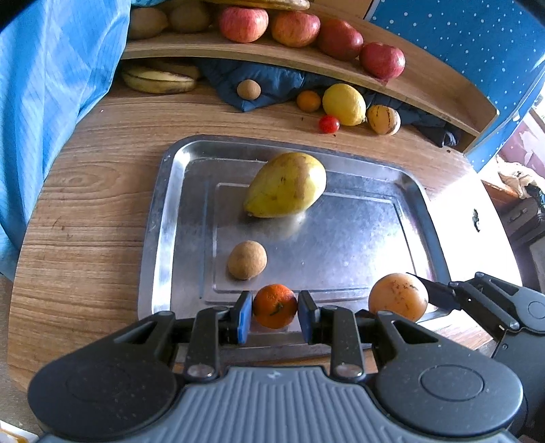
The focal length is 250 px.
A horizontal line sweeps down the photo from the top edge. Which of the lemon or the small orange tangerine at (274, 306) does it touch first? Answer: The lemon
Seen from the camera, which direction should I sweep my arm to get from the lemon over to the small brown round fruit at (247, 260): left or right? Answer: Left
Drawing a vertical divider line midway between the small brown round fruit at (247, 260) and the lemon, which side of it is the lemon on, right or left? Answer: Right
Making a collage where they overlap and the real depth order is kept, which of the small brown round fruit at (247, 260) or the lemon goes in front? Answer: The small brown round fruit
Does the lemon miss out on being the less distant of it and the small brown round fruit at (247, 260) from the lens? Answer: Yes
